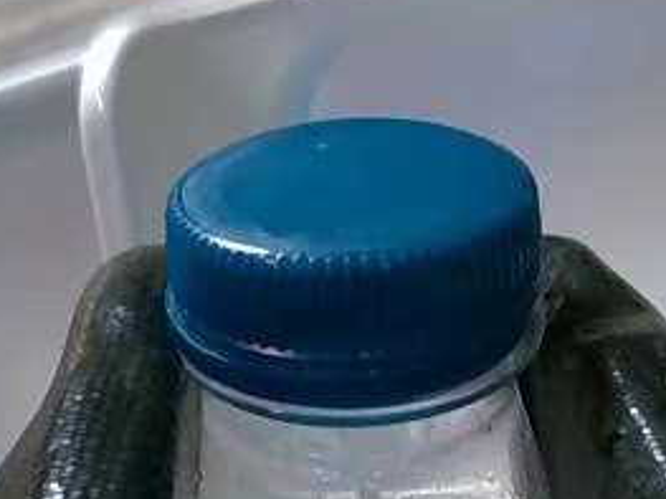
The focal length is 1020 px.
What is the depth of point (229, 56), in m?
0.250
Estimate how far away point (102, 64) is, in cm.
22.1
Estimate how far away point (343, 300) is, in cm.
6.7
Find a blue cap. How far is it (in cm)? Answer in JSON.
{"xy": [350, 259], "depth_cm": 6.6}
